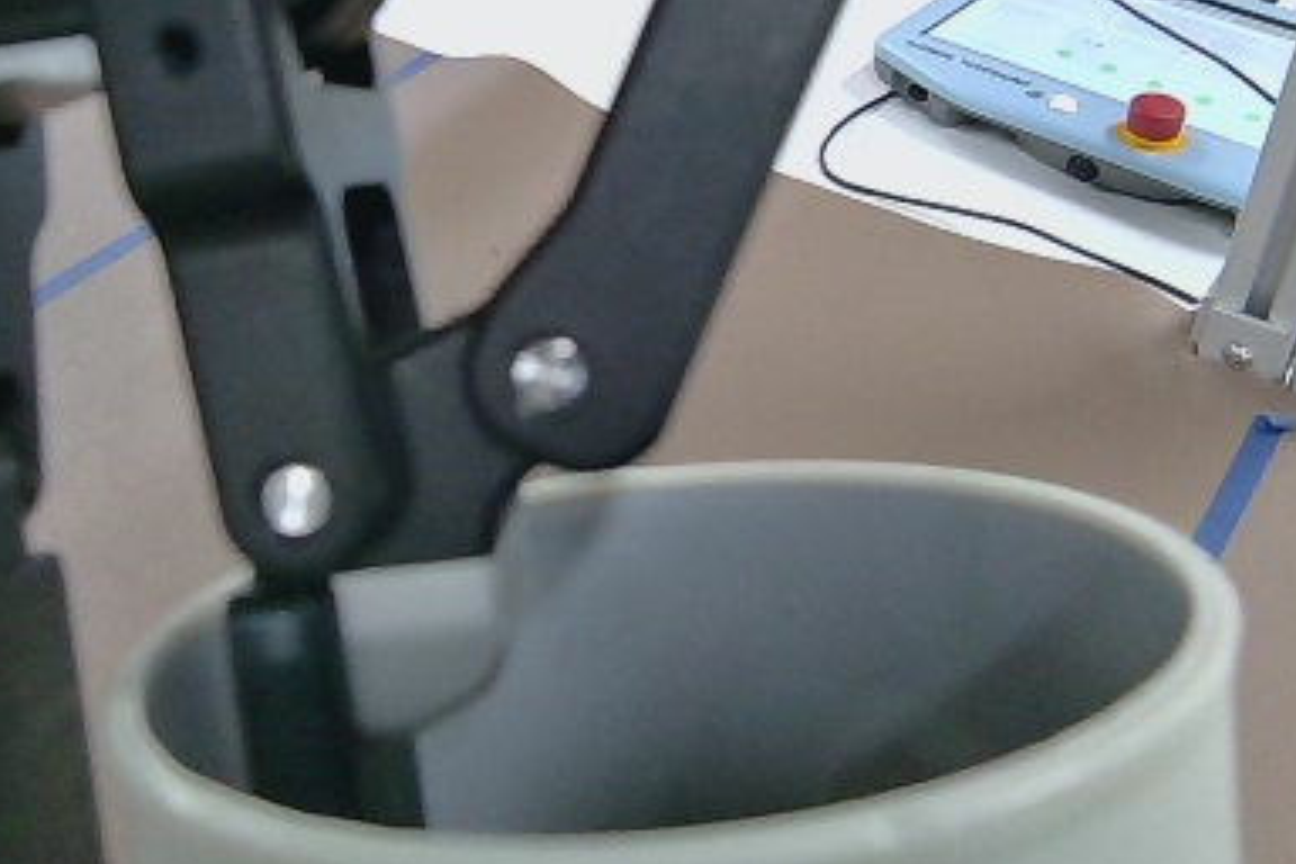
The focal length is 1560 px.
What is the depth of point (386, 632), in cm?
11.3
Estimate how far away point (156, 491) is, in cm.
49.8
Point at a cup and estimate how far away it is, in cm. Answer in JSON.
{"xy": [865, 764], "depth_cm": 16.3}
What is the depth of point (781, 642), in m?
0.166
